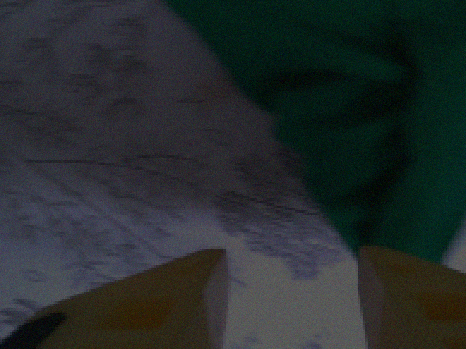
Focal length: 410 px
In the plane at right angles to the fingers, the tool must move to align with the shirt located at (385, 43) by 3.2 cm right and 3.5 cm up.
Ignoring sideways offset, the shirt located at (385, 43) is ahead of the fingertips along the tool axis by 6.5 cm.
